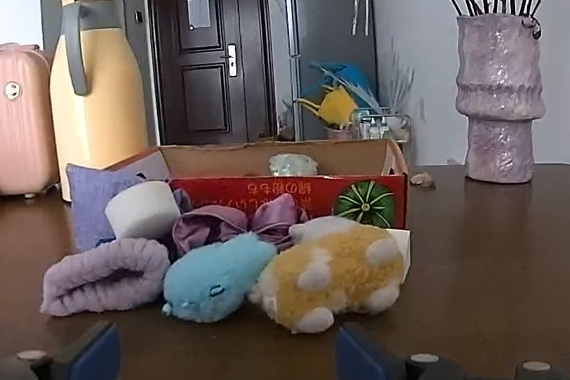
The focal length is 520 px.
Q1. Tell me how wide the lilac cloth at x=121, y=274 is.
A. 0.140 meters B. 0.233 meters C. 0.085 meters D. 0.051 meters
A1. D.

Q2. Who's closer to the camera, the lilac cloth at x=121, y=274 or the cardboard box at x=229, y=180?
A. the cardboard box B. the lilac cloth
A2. B.

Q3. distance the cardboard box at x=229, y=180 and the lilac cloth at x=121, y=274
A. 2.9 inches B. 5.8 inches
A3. B.

